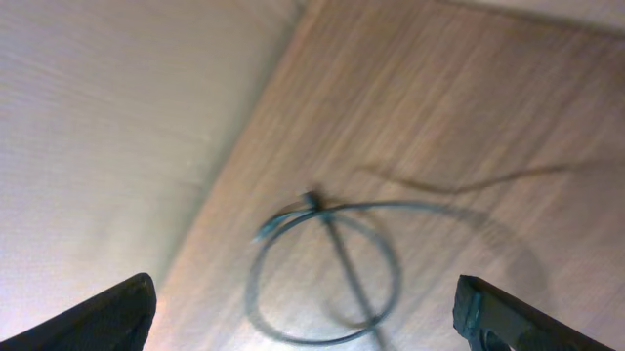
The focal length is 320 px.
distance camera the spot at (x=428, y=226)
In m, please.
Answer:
It's roughly 0.24 m from the lens.
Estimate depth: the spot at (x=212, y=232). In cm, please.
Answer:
That's 37 cm.
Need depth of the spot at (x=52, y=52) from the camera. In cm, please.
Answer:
Somewhere near 23 cm.
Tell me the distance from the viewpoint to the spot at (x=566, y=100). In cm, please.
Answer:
I'd estimate 21 cm.
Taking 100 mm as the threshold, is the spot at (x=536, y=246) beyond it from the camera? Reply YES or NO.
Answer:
YES
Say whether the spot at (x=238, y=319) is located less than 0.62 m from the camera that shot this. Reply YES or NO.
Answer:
YES
